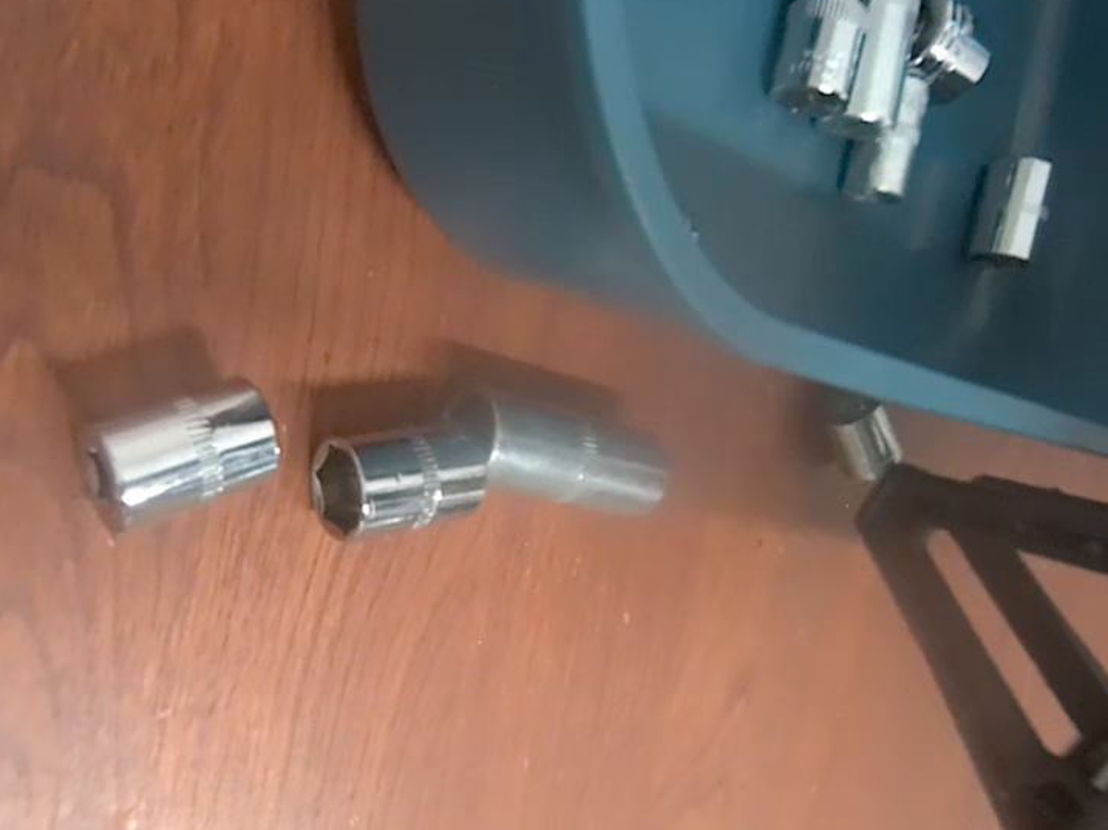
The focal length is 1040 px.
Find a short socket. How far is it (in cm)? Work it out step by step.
Location: (172, 455)
Edges: (90, 484), (273, 423)
Span in the image = sqrt((273 - 90)^2 + (484 - 423)^2) = 193 px
Physical span: about 2.7 cm
Distance = focal length * physical span / span in the image = 1040 * 2.7 / 193 = 14.5 cm
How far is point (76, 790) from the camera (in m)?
0.162
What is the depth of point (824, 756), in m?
0.298
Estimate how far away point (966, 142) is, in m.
0.280
